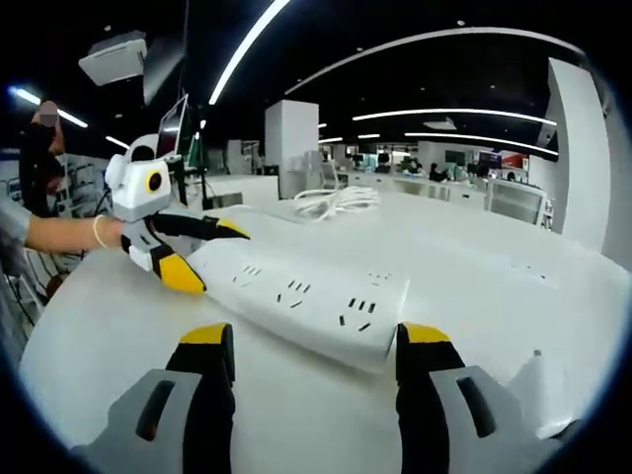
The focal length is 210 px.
How far away does point column 301, row 287 sit from the point where this was shot?
(A) 3.2 in
(B) 9.7 in
(C) 16.9 in
(D) 5.6 in
(D) 5.6 in
From where this photo was taken, how far away is point column 334, row 139?
(A) 205.6 in
(B) 119.9 in
(C) 352.8 in
(A) 205.6 in
Which of point column 377, row 344 and point column 256, row 73 is at the greater distance from the camera?
(A) point column 256, row 73
(B) point column 377, row 344
(A) point column 256, row 73
